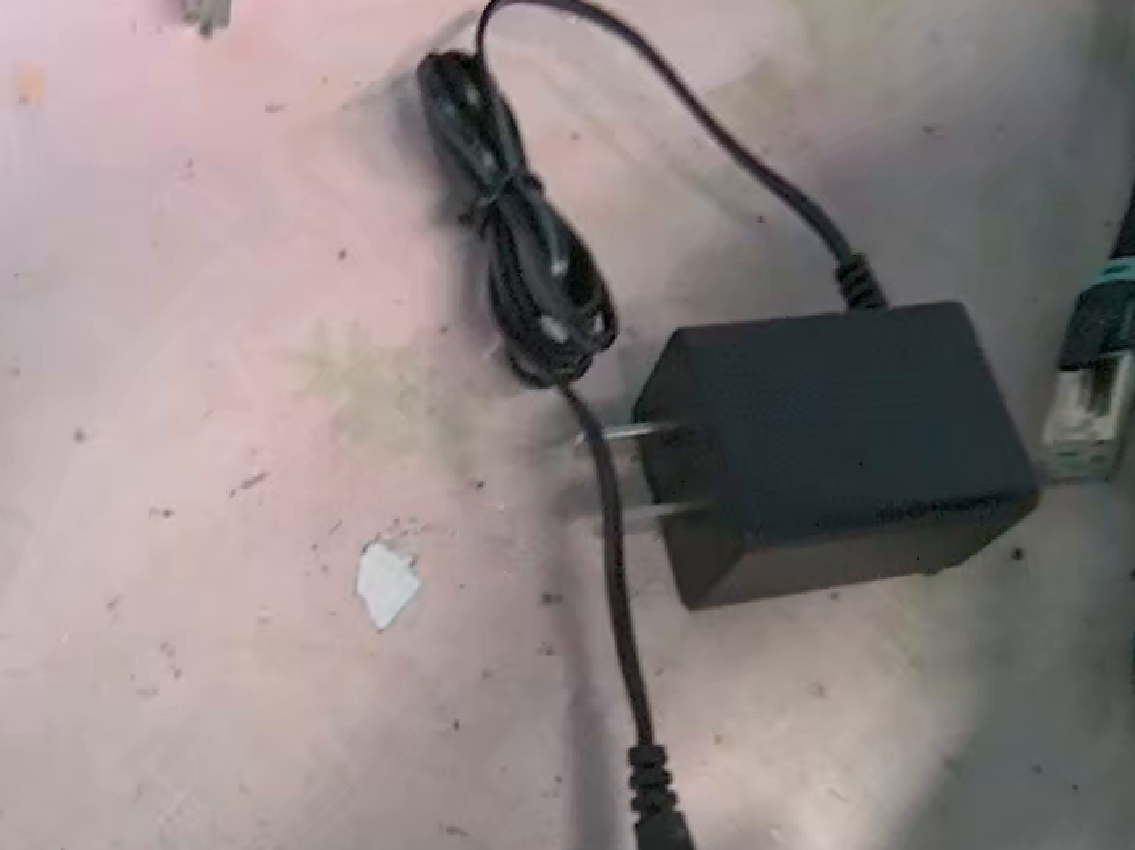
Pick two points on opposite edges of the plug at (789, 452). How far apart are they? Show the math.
True size ≈ 5.5 cm
Edge pixels: (644, 476), (1011, 418)
Size in the image = √((1011 − 644)² + (476 − 418)²) = 372 px
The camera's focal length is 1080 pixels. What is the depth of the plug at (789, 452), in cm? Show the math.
Depth = focal length × true size / size in the image = 1080 × 5.5 / 372 = 16.0 cm
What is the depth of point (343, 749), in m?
0.155
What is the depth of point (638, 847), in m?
0.141
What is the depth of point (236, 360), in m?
0.177
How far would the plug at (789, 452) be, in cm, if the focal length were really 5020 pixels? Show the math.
Depth = focal length × true size / size in the image = 5020 × 5.5 / 372 = 74.2 cm
